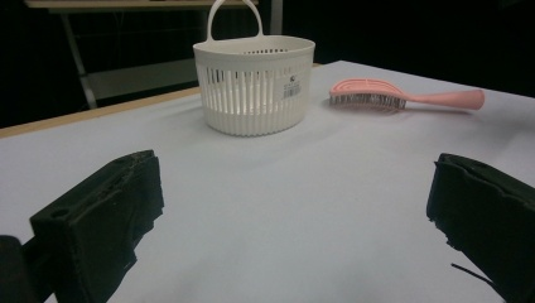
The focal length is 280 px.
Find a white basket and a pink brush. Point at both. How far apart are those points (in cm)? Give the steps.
White basket: at (252, 70), depth ≈ 29.8 cm
Pink brush: at (370, 92), depth ≈ 41.5 cm
Difference across the image ≈ 17.2 cm
Depth difference = 41.5 - 29.8 = 11.7 cm
Distance = √(difference across the image² + depth difference²) = √(17.2² + 11.7²) = 20.8 cm
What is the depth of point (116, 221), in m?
0.067
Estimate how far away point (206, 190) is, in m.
0.253
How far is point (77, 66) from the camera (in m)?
1.432
